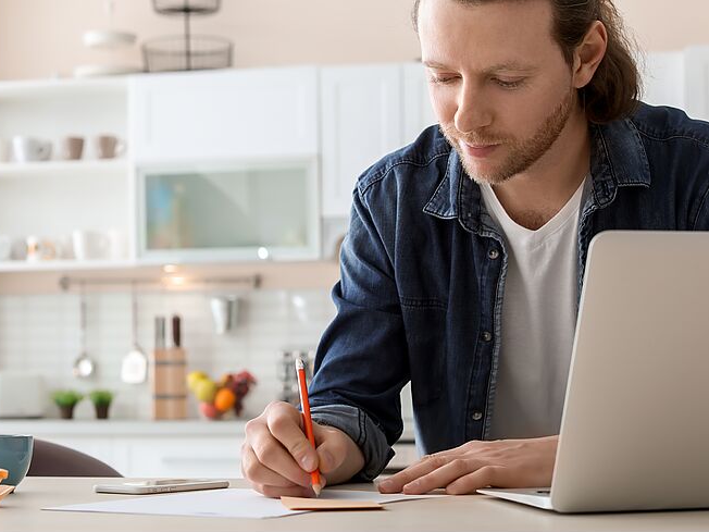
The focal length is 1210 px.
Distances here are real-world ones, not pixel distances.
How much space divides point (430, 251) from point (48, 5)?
346cm

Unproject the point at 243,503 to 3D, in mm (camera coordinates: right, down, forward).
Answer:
(-107, 227, 1160)

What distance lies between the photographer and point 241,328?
458cm

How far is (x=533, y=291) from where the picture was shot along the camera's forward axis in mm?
1757

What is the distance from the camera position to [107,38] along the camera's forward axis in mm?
4435

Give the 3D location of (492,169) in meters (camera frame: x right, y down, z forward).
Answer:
(0.18, -0.13, 1.62)

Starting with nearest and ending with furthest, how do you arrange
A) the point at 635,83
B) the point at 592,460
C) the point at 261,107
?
the point at 592,460
the point at 635,83
the point at 261,107

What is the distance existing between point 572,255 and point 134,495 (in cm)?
79

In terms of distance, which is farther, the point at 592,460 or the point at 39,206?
the point at 39,206

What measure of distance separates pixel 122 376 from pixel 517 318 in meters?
3.09

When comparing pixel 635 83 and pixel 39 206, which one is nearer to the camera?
pixel 635 83

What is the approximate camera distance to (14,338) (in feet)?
15.5

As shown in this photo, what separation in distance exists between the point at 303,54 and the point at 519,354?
3022 mm

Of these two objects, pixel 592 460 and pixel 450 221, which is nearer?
pixel 592 460

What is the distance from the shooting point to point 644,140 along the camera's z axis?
176 centimetres

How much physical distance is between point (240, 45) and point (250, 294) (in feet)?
3.15

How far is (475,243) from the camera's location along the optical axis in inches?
69.3

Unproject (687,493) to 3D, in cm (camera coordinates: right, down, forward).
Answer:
(29, 20, 107)

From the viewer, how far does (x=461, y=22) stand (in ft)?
5.03

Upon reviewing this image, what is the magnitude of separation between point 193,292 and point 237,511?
3.61 m

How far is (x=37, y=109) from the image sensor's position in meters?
4.74

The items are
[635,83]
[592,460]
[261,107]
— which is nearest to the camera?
[592,460]

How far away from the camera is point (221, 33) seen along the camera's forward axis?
465 centimetres
